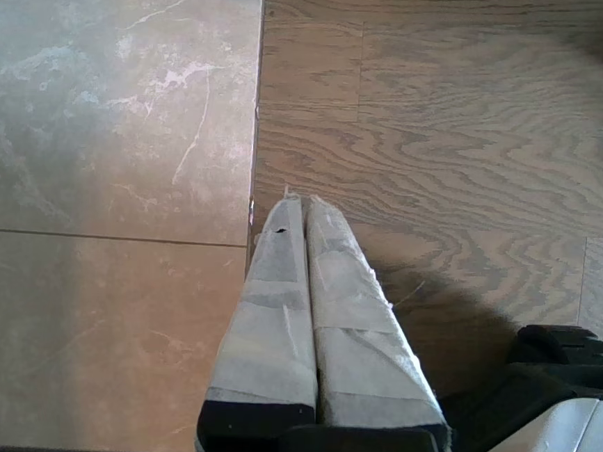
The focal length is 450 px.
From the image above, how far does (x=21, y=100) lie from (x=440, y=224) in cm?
57.4

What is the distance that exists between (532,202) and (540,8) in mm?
244

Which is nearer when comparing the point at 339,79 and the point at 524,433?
the point at 524,433

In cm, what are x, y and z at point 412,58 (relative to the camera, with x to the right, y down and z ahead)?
(14.0, -21.5, 59.1)

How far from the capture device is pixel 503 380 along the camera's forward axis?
0.421m

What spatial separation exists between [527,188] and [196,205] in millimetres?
429

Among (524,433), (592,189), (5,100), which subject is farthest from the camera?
(592,189)

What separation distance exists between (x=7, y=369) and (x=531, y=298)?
709 mm

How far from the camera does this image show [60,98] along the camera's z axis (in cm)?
56.2

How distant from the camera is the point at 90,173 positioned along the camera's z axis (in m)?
0.566

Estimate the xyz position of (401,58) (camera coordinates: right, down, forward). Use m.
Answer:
(0.127, -0.214, 0.591)

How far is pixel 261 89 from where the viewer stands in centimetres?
58.2

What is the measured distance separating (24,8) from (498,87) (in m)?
0.623

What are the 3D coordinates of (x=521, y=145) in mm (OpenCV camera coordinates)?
(281, -103, 604)

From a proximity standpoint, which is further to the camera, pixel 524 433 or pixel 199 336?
pixel 199 336

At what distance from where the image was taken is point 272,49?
1.906ft

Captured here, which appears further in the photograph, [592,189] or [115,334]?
[592,189]

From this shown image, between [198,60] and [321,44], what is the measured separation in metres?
0.160

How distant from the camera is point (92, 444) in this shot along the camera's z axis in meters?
0.577

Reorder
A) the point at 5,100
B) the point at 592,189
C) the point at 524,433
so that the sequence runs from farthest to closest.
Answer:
the point at 592,189 > the point at 5,100 > the point at 524,433

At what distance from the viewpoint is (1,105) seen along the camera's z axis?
55.7 cm

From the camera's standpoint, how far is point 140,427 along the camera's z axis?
1.912 ft

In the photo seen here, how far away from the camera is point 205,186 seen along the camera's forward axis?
57.9cm
